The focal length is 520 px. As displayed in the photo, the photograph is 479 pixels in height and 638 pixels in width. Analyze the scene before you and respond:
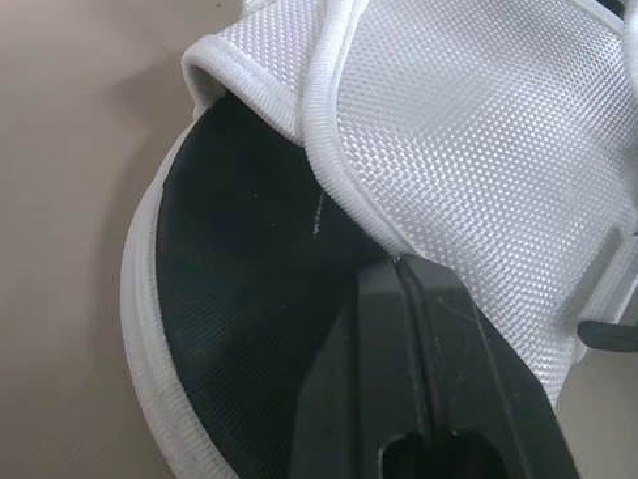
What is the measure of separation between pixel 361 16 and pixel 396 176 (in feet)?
0.139

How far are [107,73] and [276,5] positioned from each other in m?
0.052

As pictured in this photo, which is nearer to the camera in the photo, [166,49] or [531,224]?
[531,224]

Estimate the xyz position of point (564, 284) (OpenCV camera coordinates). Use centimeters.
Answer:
(5.3, 1.0, 10.8)

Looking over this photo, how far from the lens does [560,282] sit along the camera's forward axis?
10.7cm

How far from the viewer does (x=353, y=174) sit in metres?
0.101

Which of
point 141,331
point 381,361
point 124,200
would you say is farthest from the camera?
point 124,200

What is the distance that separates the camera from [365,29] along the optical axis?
118 millimetres

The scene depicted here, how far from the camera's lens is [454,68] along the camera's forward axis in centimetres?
11.8

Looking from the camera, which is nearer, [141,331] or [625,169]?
[141,331]

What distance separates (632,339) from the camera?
100mm

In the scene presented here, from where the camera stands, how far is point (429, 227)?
10.1cm

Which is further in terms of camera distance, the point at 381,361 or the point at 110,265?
the point at 110,265

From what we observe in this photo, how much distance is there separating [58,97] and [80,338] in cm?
6.5

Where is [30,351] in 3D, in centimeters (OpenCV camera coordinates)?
(-5.2, 2.0, 9.6)

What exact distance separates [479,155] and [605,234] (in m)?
0.037

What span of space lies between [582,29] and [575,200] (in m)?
0.052

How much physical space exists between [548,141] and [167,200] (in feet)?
0.281

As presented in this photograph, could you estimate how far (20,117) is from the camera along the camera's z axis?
0.410ft

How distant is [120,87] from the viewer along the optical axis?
0.463 feet

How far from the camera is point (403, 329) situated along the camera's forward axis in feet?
0.218

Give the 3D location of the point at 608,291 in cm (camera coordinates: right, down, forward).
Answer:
(6.4, 1.1, 11.0)

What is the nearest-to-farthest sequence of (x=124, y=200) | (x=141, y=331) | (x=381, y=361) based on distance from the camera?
(x=381, y=361), (x=141, y=331), (x=124, y=200)
